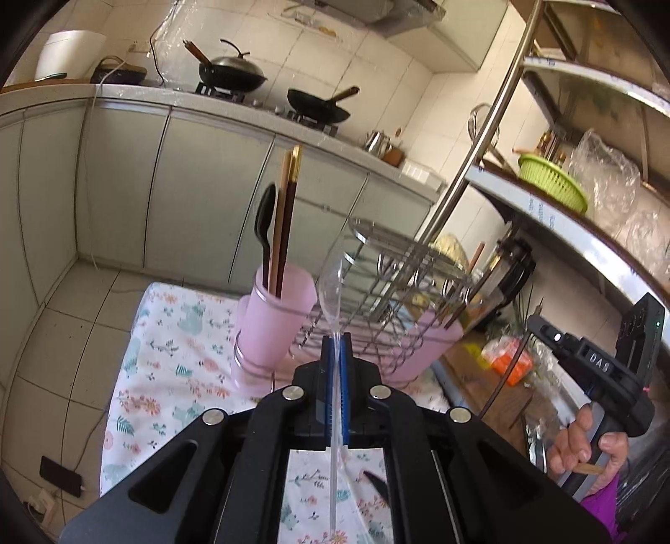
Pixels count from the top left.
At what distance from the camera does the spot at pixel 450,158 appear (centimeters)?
Looks like 106.7 centimeters.
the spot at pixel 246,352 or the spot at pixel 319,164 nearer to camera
Going with the spot at pixel 246,352.
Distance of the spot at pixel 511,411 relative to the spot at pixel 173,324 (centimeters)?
Somewhere around 65.7 centimeters.
